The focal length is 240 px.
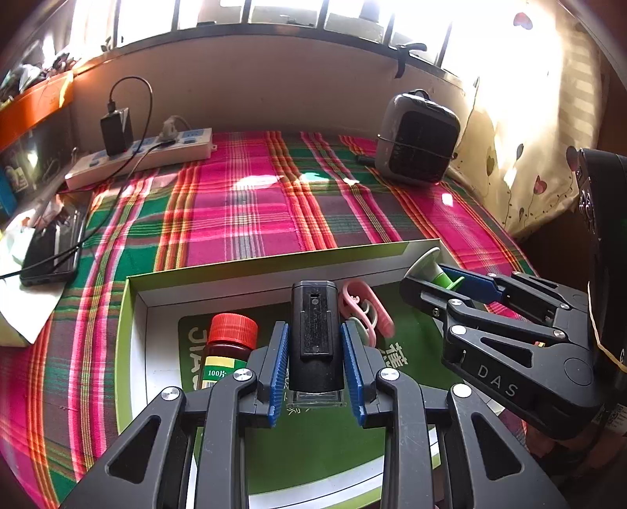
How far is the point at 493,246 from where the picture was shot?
0.903 feet

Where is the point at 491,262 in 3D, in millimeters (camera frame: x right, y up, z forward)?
(229, 5, 248)

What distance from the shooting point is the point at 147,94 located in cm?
29.0

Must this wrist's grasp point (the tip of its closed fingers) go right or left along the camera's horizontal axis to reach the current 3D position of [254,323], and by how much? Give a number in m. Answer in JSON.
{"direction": "left", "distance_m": 0.032}

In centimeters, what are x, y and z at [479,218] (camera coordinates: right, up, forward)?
(27.4, 7.8, 32.3)

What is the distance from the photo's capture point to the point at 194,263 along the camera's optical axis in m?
0.175

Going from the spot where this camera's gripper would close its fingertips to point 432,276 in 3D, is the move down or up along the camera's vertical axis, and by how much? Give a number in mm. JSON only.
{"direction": "up", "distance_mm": 28}

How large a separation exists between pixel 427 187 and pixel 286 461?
0.389 metres

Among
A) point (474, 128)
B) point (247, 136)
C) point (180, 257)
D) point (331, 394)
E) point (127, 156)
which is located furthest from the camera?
point (474, 128)

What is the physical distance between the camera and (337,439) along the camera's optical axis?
111mm

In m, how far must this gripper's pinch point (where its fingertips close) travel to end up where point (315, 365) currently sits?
0.030

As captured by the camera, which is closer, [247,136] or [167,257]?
[167,257]

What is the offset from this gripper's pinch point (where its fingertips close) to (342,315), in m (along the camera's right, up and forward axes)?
(0.021, 0.001, 0.034)

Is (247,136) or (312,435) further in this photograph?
(247,136)

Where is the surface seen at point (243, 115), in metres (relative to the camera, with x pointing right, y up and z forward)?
(-0.131, 0.287, 0.383)

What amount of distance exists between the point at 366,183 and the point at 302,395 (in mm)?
281

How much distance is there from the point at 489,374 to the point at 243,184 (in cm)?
27.6

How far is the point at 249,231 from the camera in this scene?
0.208 m

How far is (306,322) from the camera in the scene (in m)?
0.113

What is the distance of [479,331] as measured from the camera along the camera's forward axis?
86 mm

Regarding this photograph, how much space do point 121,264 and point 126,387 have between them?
0.117m

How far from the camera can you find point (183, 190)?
234 millimetres

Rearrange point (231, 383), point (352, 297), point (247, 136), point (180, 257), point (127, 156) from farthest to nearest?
point (247, 136) → point (127, 156) → point (180, 257) → point (352, 297) → point (231, 383)

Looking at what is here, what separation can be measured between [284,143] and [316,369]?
0.357 metres

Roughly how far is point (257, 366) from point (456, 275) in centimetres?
14.4

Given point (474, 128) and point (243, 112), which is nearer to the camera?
point (243, 112)

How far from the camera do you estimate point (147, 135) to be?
34.6cm
